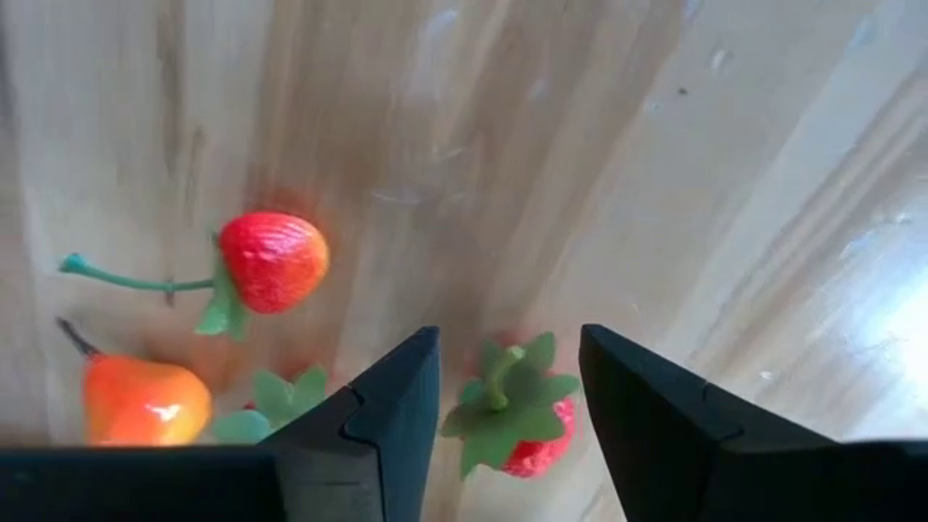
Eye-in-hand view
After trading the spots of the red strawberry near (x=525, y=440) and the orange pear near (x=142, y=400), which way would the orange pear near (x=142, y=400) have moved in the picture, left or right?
right
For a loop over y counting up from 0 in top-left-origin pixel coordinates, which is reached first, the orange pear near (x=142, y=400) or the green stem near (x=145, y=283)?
the green stem
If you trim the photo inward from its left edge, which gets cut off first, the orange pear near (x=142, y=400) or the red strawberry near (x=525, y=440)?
the orange pear
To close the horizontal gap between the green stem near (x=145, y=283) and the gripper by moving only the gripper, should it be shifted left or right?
left
